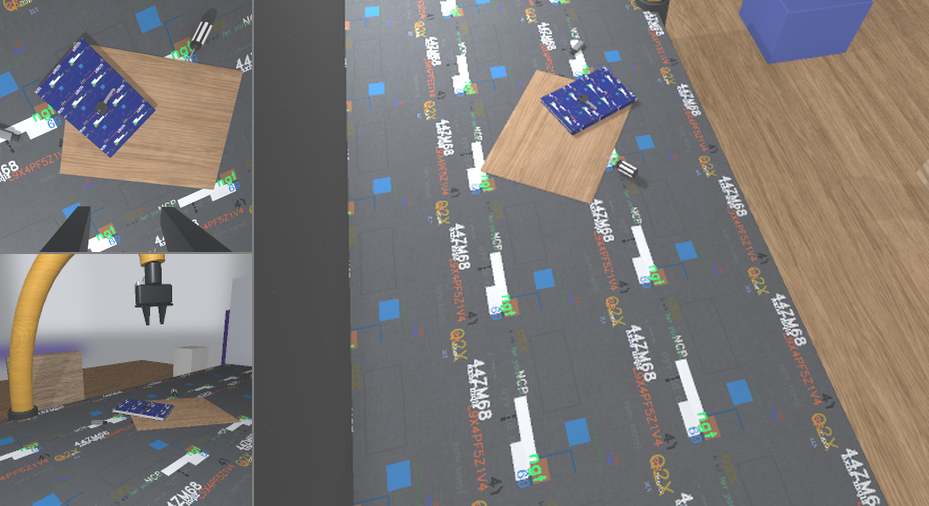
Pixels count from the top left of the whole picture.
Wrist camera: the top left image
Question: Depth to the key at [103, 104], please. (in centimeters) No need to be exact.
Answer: 36

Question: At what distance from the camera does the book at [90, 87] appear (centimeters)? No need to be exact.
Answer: 36

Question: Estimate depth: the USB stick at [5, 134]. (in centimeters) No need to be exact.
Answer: 36

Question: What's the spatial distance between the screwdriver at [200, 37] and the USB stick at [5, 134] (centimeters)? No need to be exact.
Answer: 37

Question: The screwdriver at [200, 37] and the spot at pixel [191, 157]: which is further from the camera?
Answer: spot at pixel [191, 157]

